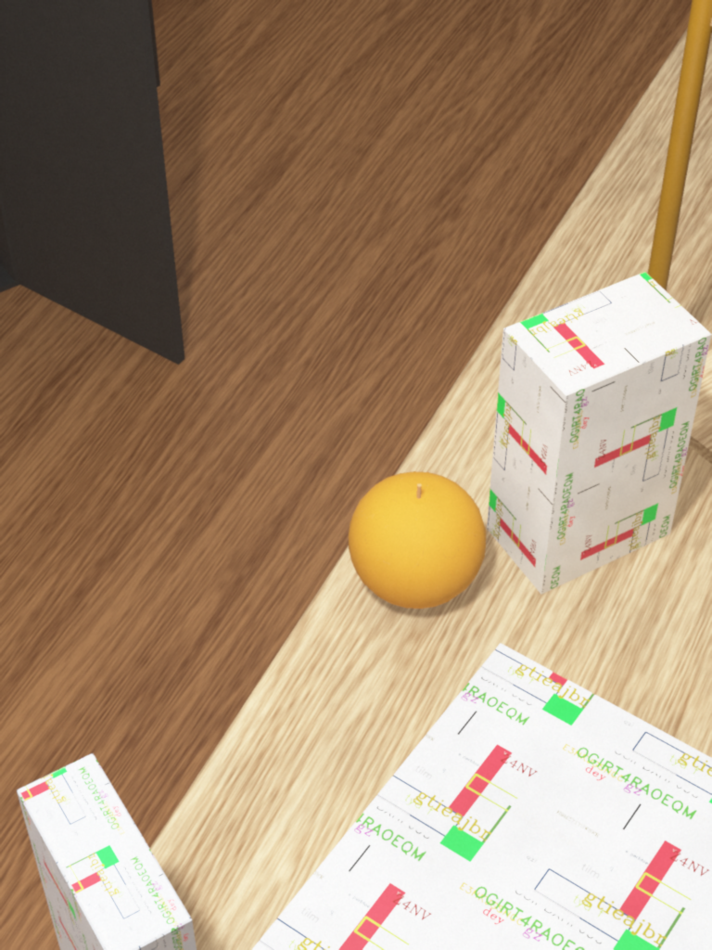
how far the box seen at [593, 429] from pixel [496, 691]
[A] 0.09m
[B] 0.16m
B
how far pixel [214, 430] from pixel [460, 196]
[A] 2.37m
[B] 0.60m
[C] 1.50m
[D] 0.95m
B
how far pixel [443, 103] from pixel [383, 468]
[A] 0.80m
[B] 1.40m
A
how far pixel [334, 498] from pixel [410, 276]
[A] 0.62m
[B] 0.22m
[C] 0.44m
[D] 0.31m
C
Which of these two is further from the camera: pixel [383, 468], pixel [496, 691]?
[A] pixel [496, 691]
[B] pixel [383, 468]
B
